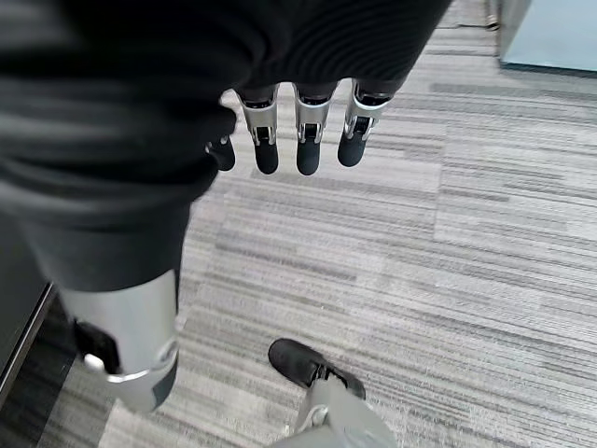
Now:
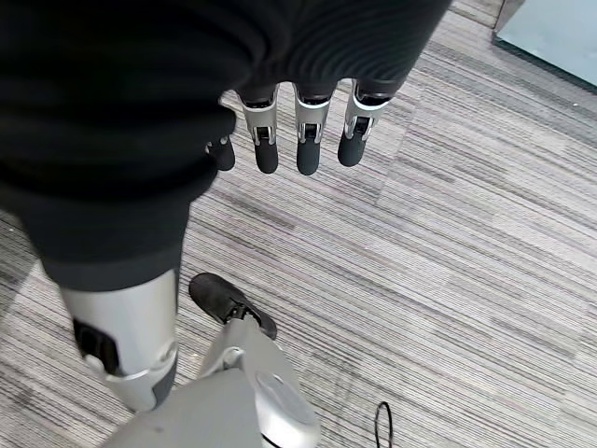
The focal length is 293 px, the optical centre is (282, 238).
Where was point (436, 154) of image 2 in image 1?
[480, 178]
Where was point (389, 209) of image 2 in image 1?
[449, 241]
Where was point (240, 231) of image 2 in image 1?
[305, 291]
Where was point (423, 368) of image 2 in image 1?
[543, 409]
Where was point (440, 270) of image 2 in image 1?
[527, 293]
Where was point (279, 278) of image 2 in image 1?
[353, 333]
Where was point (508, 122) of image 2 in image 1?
[545, 131]
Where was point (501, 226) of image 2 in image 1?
[578, 233]
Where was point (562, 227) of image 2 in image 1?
out of view
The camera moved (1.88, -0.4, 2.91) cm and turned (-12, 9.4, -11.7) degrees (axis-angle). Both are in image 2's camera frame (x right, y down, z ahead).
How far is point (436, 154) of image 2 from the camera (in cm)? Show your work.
Same point in image 1: (480, 178)
Lens distortion: small
With the camera's turn undone = (480, 178) rotated by (12, -9.4, 11.7) degrees = (438, 156)
Disparity in x = 438 - 436 = 2 px, too small to triangulate
Depth ≈ 59.1 cm
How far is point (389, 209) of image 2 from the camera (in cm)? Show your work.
Same point in image 1: (449, 241)
Lens distortion: small
With the camera's turn undone = (449, 241) rotated by (12, -9.4, 11.7) degrees = (394, 208)
Disparity in x = 394 - 389 = 5 px, too small to triangulate
Depth ≈ 56.7 cm
